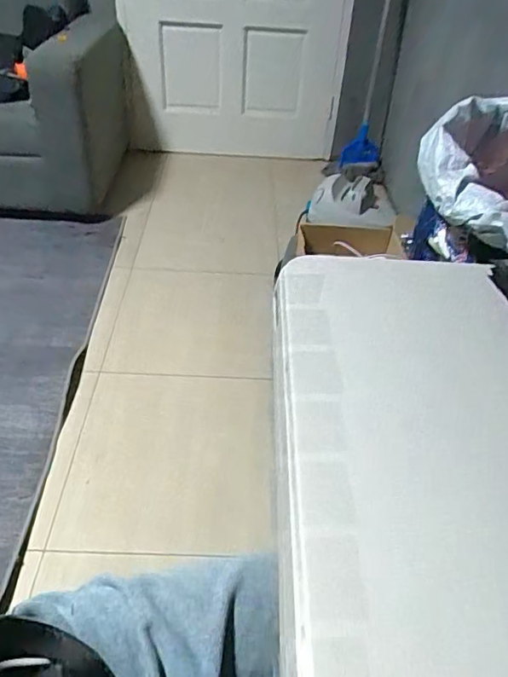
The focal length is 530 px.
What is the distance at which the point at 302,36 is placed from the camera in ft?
7.903

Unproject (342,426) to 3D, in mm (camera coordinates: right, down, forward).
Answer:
(63, 63, 383)

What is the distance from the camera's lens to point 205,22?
235.7 cm

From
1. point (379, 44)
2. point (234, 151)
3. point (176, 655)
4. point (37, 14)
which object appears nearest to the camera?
point (176, 655)

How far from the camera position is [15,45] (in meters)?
2.016

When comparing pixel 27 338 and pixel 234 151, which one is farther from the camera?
pixel 234 151

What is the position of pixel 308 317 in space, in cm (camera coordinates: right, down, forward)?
(4.8, -1.9, 47.7)

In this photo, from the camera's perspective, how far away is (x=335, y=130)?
2.727 meters

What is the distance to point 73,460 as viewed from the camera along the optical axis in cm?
122.8

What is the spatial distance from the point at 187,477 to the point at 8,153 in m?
1.305

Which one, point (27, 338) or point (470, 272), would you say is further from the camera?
point (27, 338)

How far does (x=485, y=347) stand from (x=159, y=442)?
0.981 metres

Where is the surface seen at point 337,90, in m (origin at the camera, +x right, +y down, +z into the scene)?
(0.411, -1.212, 2.611)

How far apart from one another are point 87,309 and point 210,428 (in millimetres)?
575

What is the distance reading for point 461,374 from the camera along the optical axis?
43.1 centimetres

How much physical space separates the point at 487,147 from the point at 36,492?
1.081 metres

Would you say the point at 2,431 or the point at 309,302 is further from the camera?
the point at 2,431

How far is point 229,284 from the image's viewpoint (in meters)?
1.870

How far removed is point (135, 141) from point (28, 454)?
6.157 feet

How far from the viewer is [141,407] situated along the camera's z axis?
1389 millimetres

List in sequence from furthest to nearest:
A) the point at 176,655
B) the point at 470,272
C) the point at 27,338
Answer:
1. the point at 27,338
2. the point at 470,272
3. the point at 176,655

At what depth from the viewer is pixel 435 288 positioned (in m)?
0.513

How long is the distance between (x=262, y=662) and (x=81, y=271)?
157.1 cm
